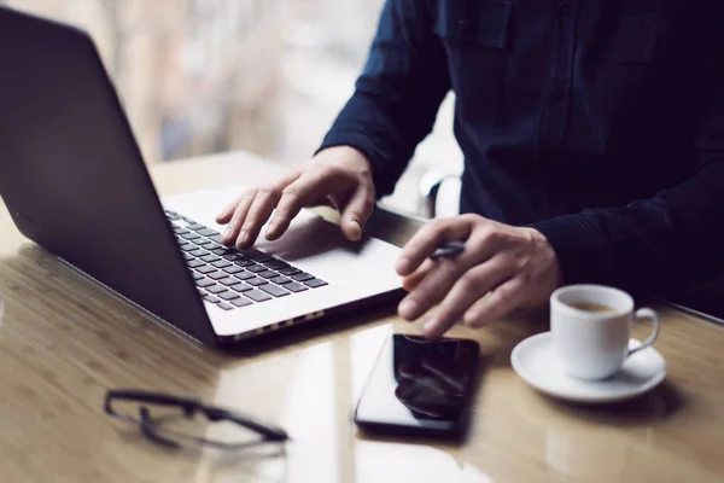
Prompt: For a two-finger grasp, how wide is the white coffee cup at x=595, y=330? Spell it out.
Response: Three inches

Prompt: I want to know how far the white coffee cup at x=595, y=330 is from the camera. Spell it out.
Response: Thirty-nine inches

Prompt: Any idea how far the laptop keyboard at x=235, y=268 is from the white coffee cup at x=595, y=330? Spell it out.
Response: Fourteen inches

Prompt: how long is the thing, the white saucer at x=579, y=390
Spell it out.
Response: Four inches

